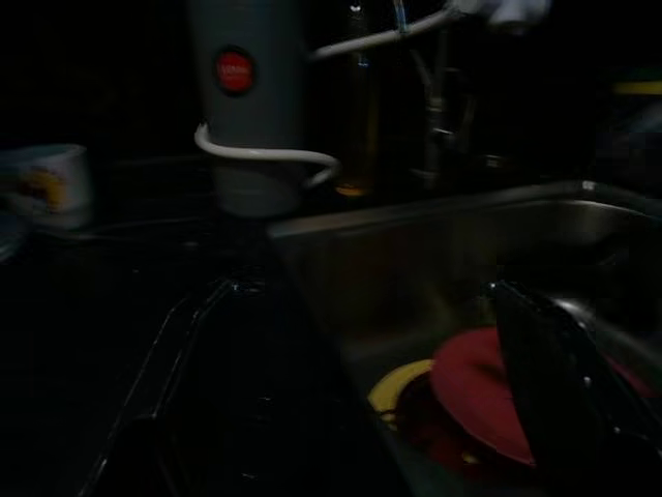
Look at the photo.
Q: What's the z-distance of the surface at (657,419) from the camera in cm? Just the number.
A: 6
Q: Is the surface at (602,151) nearer to the point the photo was taken from than the surface at (296,67)? Write 1 for yes and 0 for no.
A: 0
Q: Which lies at the greater depth: the surface at (305,272) or the surface at (604,198)?
A: surface at (604,198)
Q: Please tell me the depth of the surface at (233,101) as seen from the camera. Report lengths in cm. Just the number.
A: 43
Q: Depth to the surface at (372,174), please. Report lengths in cm. Just the number.
A: 56
